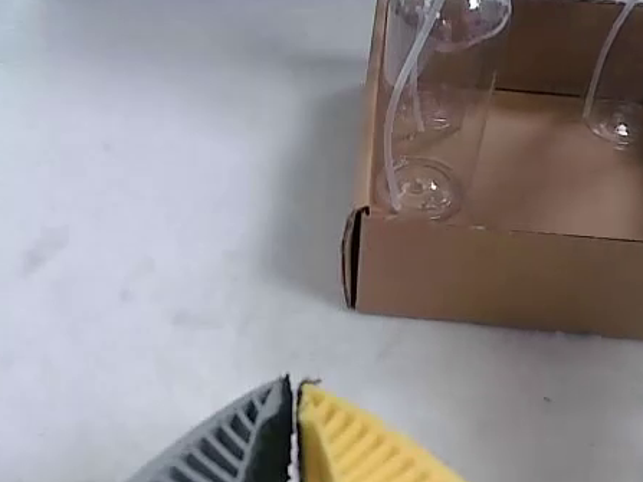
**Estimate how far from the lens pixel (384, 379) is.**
I'd say 282 mm.

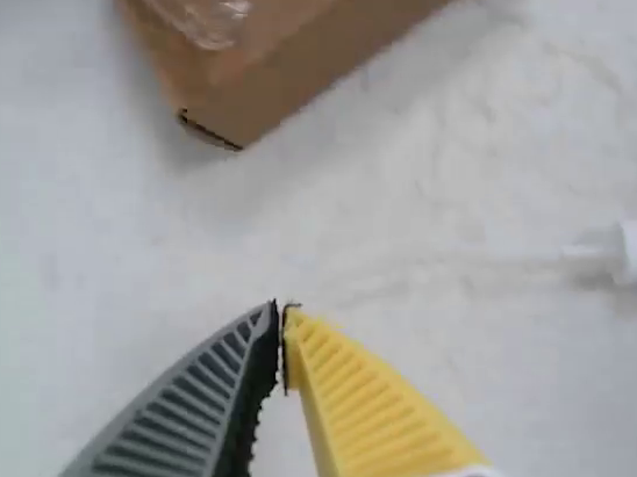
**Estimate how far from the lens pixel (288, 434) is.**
I'd say 246 mm.

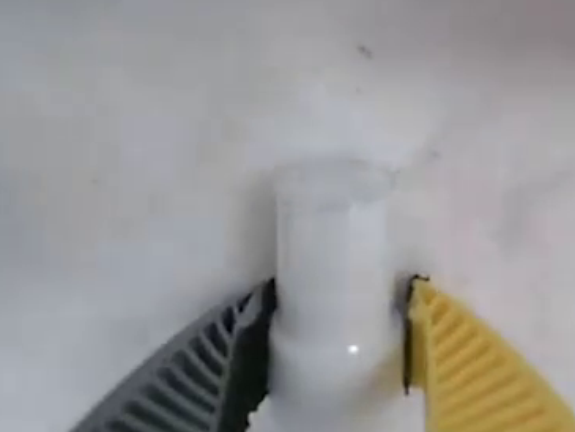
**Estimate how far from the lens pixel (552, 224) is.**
I'd say 140 mm.

